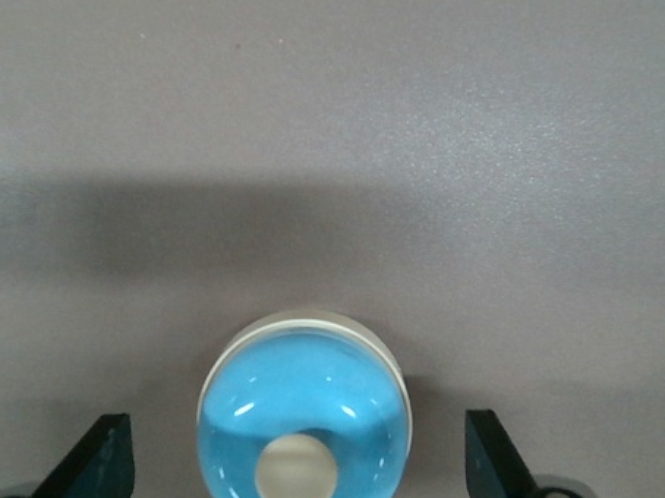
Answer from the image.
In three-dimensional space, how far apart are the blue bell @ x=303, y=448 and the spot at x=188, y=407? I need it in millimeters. Close to 56 millimetres.
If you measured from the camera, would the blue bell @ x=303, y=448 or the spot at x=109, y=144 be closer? The blue bell @ x=303, y=448, I think.
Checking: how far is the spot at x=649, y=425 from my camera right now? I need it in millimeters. The spot at x=649, y=425 sits about 178 millimetres away.
